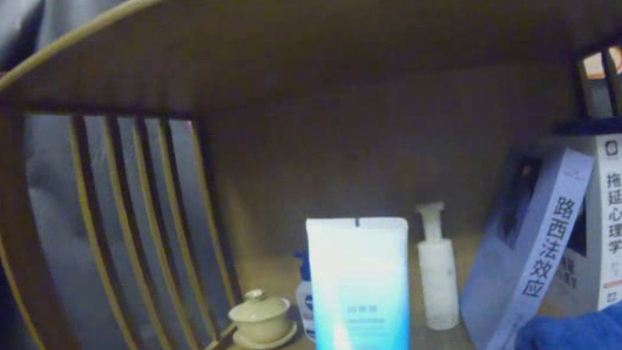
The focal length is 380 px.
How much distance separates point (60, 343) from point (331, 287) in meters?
0.274

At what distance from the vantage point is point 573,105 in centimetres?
42.3

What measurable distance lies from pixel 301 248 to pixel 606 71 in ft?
1.565

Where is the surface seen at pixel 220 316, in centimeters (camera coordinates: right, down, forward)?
(-13.3, 22.0, 49.2)

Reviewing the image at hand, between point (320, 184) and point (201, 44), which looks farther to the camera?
point (320, 184)

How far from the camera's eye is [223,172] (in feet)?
1.817

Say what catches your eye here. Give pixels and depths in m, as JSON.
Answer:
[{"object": "upright tube", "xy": [359, 313], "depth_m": 0.115}]

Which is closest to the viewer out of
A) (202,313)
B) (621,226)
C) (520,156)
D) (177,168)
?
(621,226)

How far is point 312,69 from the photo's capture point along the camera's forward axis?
40.5 centimetres

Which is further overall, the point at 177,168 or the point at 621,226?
the point at 177,168

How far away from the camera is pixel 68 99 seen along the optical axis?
30.3cm

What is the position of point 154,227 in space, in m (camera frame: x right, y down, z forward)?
(-0.181, 0.063, 0.413)

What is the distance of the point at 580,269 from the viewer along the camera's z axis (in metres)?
0.323

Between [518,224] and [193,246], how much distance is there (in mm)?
386

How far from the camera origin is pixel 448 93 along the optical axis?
1.539 feet

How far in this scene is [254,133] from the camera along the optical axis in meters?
0.538

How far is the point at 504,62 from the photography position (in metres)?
0.437

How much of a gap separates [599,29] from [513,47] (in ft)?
0.342
